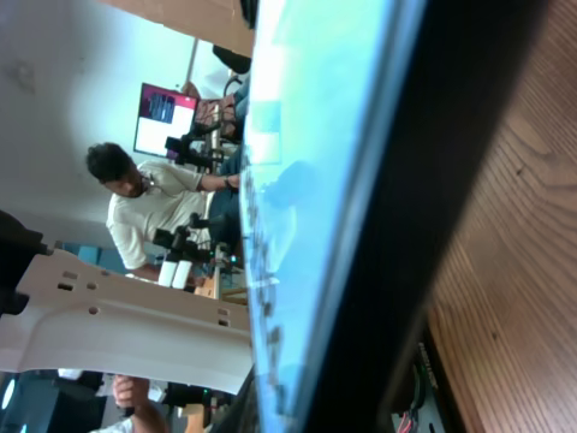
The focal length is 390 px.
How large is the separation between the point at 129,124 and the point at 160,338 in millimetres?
3454

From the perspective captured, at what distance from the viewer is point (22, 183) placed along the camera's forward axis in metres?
3.492

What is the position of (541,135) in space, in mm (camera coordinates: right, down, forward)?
(218, -70, 320)

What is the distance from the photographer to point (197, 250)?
1.831 meters

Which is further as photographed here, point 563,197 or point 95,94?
point 95,94

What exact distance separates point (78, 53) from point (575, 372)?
12.017ft

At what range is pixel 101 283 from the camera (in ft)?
0.882

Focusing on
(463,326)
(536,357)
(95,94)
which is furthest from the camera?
(95,94)

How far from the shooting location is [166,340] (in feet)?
0.869

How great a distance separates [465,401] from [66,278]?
1.114ft

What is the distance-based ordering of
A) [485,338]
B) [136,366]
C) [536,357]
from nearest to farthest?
1. [136,366]
2. [536,357]
3. [485,338]

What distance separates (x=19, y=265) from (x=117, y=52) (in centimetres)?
339.4

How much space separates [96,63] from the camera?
10.376 feet

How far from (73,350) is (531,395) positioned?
32.4 cm

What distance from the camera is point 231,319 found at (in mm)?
301

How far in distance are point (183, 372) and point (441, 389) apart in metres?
0.251

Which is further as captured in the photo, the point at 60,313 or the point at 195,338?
the point at 195,338

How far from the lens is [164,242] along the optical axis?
1.767 m

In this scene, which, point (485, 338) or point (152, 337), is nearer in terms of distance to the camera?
point (152, 337)

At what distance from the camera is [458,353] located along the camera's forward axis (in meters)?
0.361

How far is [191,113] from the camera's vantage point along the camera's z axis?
10.674ft

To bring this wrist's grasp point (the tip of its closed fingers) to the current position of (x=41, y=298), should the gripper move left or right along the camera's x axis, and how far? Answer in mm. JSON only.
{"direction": "left", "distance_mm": 150}

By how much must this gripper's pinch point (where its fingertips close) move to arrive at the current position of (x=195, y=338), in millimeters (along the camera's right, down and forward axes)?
(-70, 49, 178)

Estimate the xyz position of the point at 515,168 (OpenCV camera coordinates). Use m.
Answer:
(0.206, -0.043, 0.340)

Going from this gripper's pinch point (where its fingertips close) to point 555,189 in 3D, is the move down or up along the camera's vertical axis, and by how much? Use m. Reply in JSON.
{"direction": "up", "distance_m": 0.056}

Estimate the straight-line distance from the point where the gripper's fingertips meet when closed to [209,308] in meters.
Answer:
0.217

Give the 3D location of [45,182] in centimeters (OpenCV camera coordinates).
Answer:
(-210.4, -29.8, 350.2)
